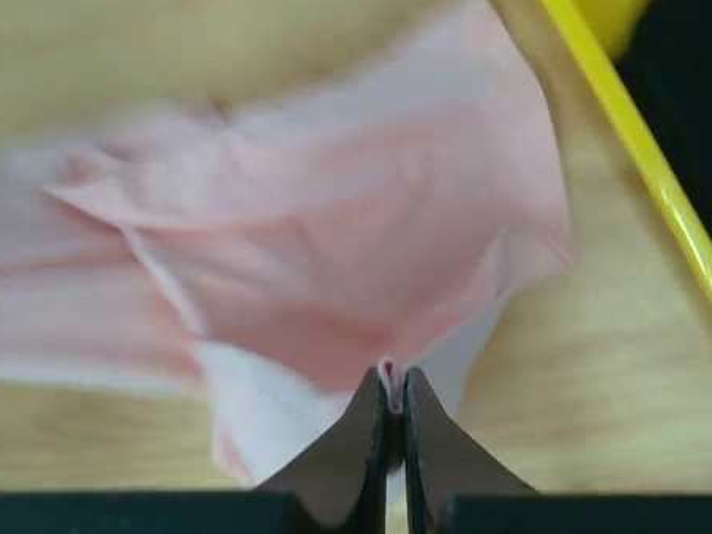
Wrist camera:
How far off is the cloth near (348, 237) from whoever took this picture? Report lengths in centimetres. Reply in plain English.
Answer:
That's 39.1 cm.
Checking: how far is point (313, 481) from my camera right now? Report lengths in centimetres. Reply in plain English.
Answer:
Depth: 7.9 cm.
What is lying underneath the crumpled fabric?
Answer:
The fabric is lying on a light wooden surface.
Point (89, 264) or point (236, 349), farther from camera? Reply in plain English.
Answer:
Point (89, 264), I'd say.
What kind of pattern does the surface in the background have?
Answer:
Light wood grain
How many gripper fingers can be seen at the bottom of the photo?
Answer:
Two
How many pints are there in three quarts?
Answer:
There are six pints in three quarts.
